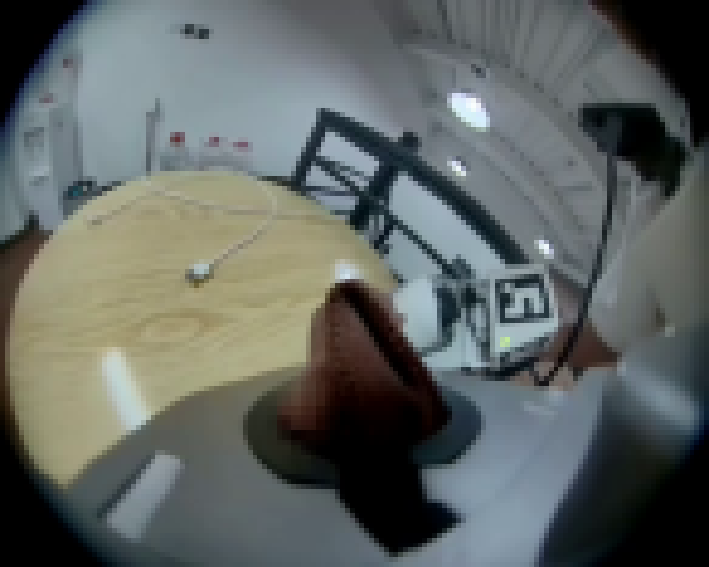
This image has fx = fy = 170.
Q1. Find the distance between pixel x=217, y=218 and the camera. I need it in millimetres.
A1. Approximately 196 millimeters

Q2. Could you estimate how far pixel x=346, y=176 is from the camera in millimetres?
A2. Approximately 648 millimeters

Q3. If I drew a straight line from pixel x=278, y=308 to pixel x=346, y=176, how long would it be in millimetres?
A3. Approximately 663 millimeters

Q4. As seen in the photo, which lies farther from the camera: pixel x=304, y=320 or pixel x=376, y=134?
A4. Pixel x=376, y=134

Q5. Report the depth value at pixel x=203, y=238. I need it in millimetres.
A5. Approximately 165 millimeters

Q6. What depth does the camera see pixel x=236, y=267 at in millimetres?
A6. Approximately 171 millimeters

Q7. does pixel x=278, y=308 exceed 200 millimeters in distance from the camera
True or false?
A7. False

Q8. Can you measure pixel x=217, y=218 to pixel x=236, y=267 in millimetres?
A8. Approximately 100 millimeters

